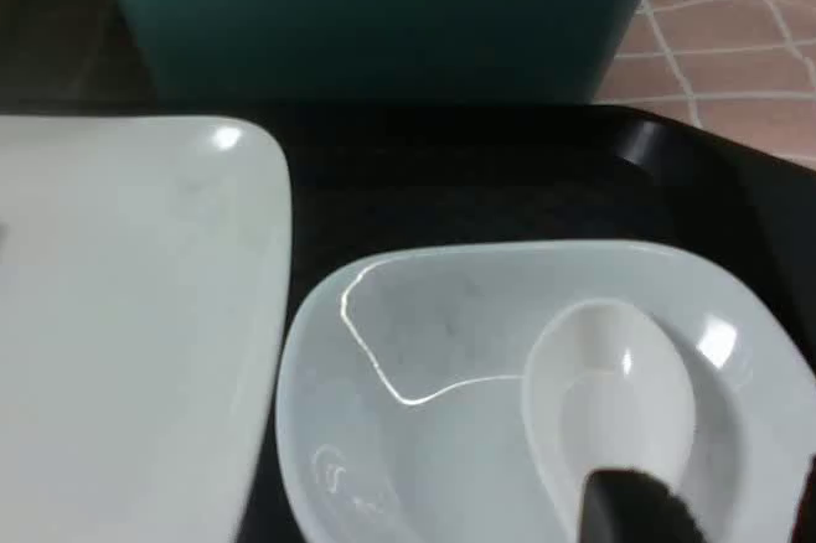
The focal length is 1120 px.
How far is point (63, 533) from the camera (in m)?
0.278
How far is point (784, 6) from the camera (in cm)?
48.7
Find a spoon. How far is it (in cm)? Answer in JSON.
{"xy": [608, 388], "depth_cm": 29.6}
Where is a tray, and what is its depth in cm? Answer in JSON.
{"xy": [414, 177], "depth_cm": 39.9}
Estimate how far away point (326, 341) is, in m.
0.295
